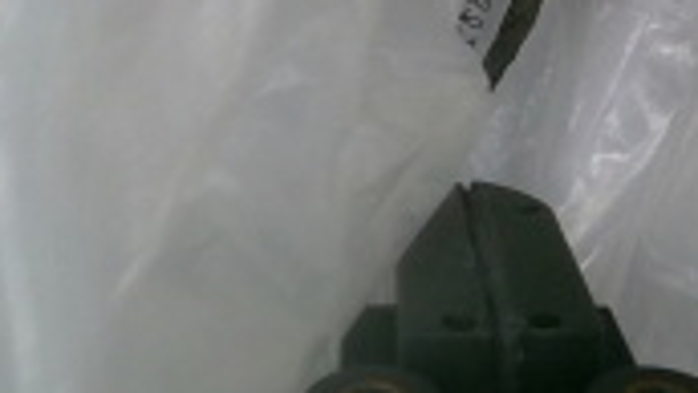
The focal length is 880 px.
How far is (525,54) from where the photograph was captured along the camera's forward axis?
123 mm

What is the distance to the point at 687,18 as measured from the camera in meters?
0.119

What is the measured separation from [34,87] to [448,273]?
0.065m

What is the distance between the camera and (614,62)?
119 millimetres

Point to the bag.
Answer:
(192, 123)

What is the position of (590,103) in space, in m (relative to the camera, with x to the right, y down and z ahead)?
(0.033, -0.013, 0.119)

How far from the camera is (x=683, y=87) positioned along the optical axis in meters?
0.117

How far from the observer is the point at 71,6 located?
5.05 inches

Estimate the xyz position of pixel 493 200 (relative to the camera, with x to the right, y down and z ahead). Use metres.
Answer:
(0.018, 0.001, 0.107)

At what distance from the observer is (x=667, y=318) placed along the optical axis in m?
0.115

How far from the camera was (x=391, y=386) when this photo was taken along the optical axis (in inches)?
2.93

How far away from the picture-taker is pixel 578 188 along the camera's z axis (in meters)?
0.118

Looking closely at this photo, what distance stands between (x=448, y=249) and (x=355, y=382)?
0.082 ft
